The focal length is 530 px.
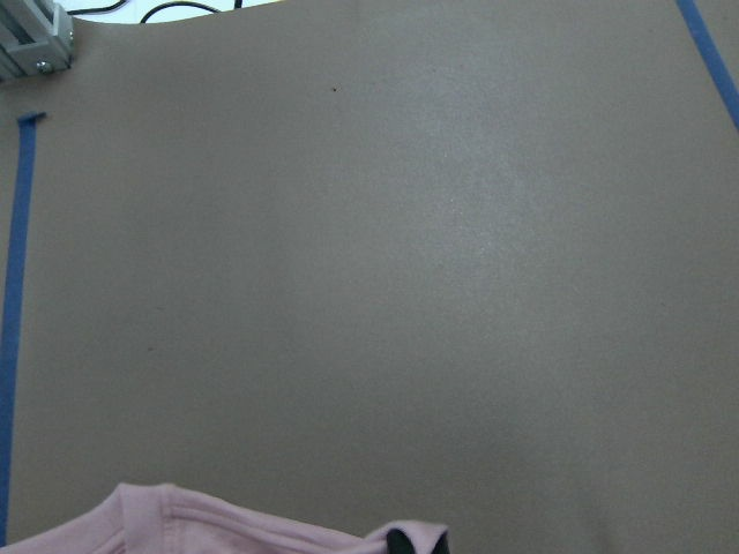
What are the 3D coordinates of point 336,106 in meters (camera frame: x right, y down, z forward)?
(-0.020, -0.098, 0.311)

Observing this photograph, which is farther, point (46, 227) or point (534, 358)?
point (46, 227)

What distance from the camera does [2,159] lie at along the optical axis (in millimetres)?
315

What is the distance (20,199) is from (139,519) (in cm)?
19.3

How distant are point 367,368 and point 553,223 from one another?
0.396ft

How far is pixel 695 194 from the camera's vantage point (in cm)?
27.3

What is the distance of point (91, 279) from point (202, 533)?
0.465ft

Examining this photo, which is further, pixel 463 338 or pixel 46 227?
pixel 46 227

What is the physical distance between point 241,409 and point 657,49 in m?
0.30

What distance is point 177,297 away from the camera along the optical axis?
27.5 centimetres

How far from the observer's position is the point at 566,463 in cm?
23.3

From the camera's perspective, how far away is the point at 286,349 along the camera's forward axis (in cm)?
26.0

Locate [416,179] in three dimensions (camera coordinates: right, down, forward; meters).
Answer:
(0.025, -0.052, 0.289)

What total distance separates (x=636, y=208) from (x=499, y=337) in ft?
0.33

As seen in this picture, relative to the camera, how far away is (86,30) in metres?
0.34

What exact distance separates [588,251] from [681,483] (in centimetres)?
11.1

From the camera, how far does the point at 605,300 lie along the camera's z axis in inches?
10.13

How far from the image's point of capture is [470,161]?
0.955 ft

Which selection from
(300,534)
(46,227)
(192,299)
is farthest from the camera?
(46,227)

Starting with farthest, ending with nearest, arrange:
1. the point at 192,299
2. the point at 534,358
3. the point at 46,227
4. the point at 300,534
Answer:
1. the point at 46,227
2. the point at 192,299
3. the point at 534,358
4. the point at 300,534

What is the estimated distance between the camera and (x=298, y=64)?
0.32 metres

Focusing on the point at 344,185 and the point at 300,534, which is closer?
the point at 300,534

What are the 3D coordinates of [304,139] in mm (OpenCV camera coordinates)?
(-38, -78, 304)
